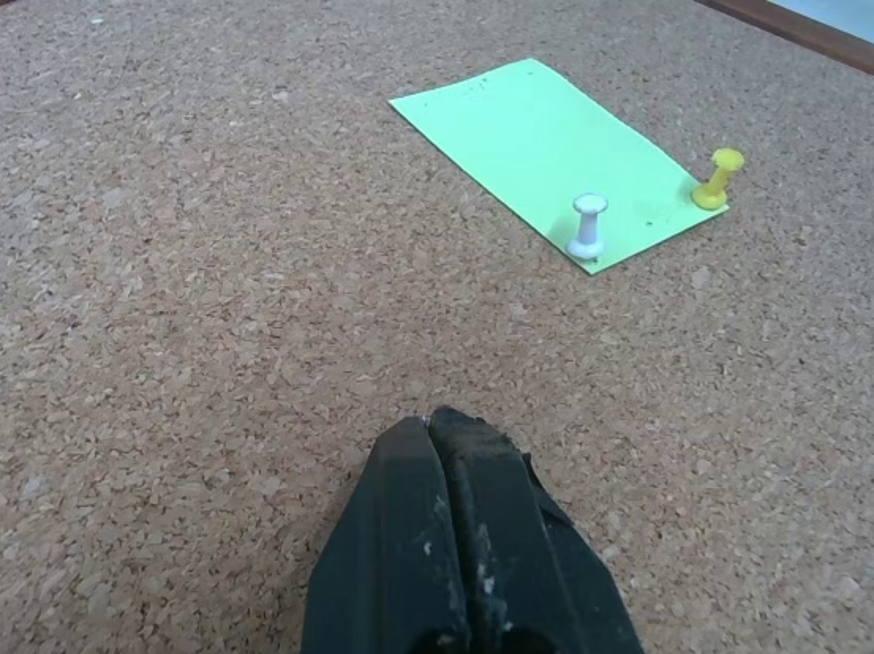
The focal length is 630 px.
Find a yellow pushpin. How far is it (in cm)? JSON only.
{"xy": [719, 177], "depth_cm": 14.5}
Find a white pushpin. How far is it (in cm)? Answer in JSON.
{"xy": [587, 225], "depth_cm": 13.0}
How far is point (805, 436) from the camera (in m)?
0.117
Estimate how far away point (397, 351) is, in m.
0.116
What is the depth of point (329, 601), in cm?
6.7
